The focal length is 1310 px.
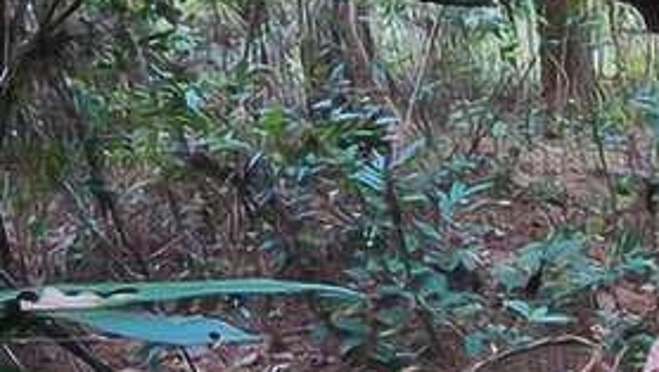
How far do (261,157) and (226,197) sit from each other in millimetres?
123

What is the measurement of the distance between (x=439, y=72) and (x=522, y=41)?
0.30 metres

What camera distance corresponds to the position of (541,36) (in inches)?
124

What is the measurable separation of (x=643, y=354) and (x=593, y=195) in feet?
2.56

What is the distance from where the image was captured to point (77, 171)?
2270 mm

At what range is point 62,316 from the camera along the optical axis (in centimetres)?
92

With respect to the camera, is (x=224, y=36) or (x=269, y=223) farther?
(x=224, y=36)

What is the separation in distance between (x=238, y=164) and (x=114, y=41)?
1.18 ft

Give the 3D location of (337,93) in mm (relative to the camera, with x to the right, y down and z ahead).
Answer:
(19, -196, 2796)

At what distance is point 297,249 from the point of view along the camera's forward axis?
2.42 meters

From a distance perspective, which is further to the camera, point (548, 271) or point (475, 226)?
point (475, 226)

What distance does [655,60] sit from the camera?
2.93 m

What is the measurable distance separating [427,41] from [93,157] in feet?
3.52

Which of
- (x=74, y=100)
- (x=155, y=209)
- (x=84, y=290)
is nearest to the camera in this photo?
(x=84, y=290)

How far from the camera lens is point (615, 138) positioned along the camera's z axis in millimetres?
2839

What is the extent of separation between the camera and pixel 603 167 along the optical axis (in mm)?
2581

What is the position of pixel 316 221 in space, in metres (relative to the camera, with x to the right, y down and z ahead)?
(-0.02, 0.07, 2.42)

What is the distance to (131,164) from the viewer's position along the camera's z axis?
2489 mm

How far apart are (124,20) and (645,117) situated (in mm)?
1021

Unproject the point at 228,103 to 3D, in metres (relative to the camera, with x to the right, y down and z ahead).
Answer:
(-0.20, -0.16, 2.62)

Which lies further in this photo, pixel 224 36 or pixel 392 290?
pixel 224 36

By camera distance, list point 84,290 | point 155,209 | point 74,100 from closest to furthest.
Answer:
point 84,290 < point 74,100 < point 155,209

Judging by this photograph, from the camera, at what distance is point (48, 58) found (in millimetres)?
2010
